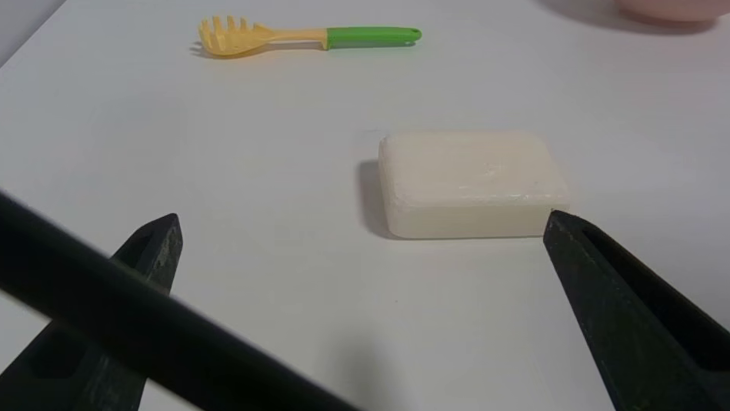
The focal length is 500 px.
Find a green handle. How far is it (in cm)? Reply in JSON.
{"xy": [342, 35], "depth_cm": 38.3}
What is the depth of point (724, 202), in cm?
26.2
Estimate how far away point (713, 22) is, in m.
0.431
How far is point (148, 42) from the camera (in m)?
0.405
